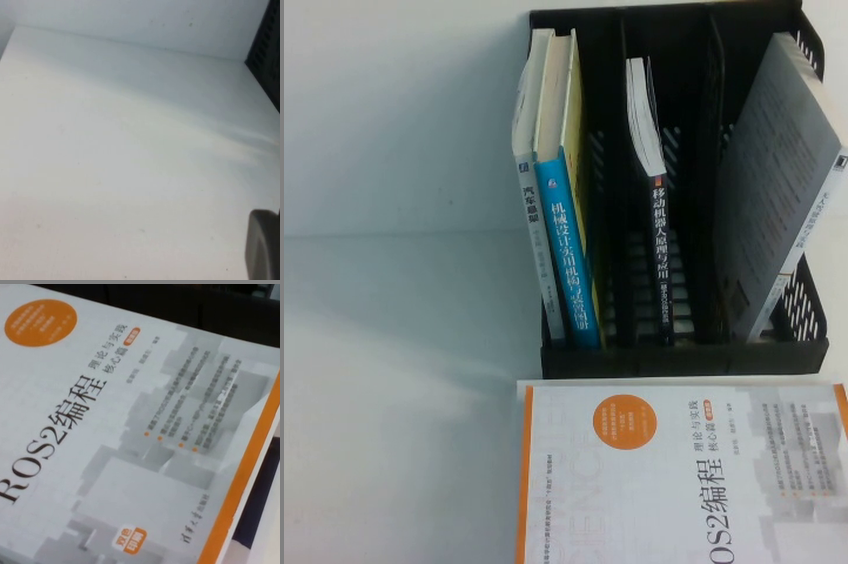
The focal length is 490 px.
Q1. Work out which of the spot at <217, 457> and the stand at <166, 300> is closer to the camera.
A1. the spot at <217, 457>

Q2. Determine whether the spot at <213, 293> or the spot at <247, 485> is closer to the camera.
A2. the spot at <247, 485>

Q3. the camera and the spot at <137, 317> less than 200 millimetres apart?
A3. no

